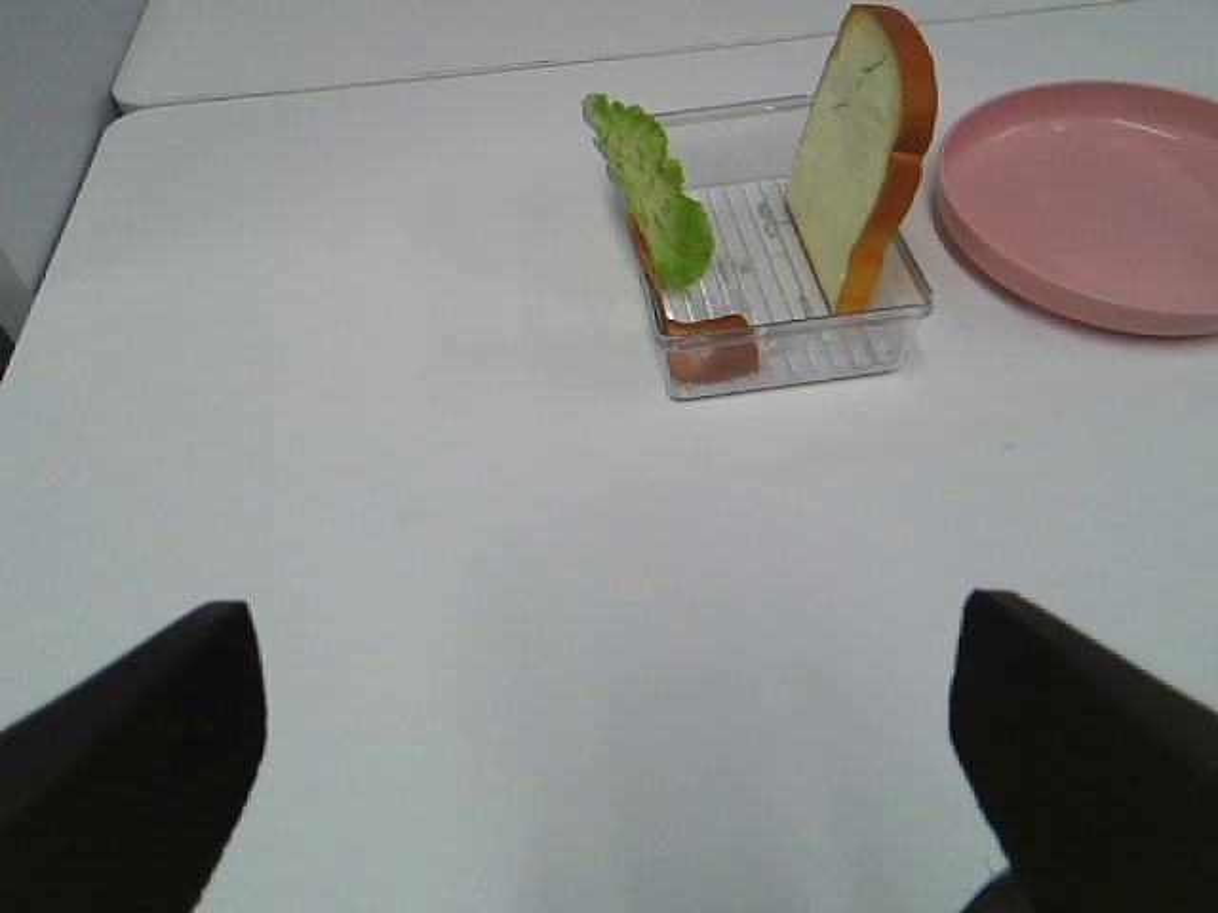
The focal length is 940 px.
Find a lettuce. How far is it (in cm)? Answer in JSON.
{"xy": [632, 141], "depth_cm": 49.8}
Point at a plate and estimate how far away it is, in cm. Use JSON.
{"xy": [1076, 185], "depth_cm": 56.5}
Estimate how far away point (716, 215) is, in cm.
57.0
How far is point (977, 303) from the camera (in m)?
0.512
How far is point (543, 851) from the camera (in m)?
0.336
